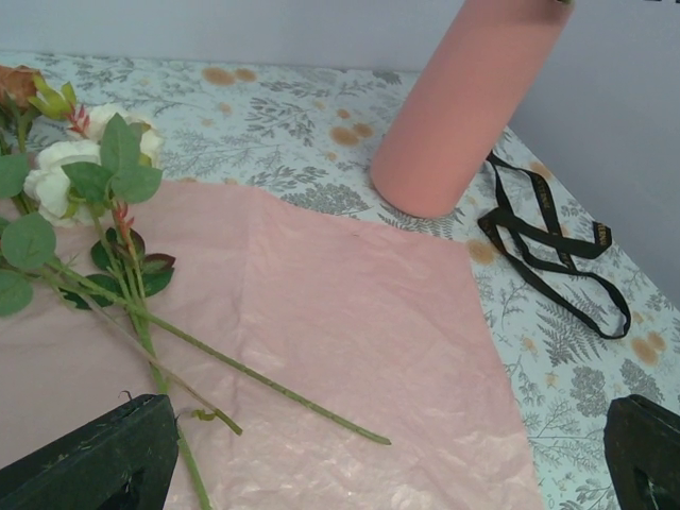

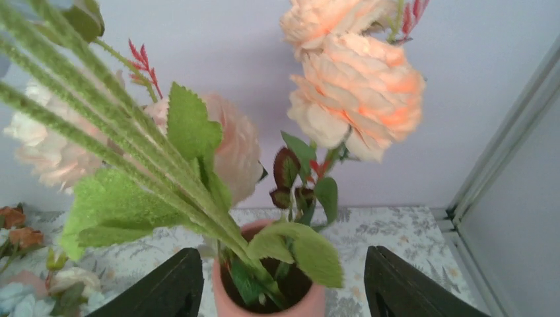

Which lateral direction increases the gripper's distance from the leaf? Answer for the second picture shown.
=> Right.
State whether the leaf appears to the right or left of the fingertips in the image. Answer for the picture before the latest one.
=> Left.
